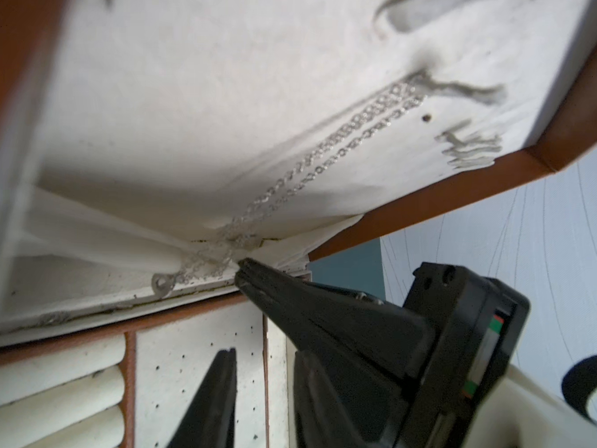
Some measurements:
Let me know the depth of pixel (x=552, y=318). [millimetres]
573 mm
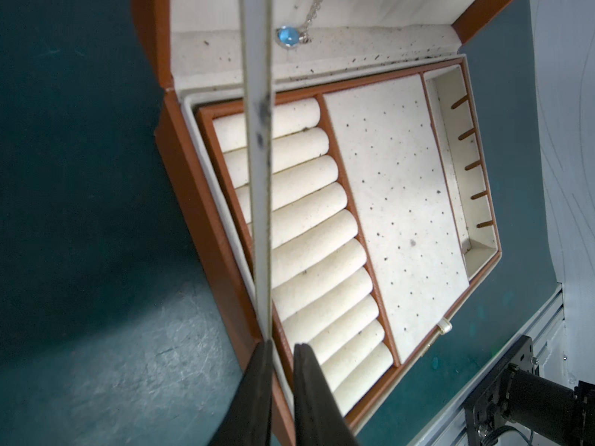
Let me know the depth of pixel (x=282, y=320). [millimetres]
106 mm
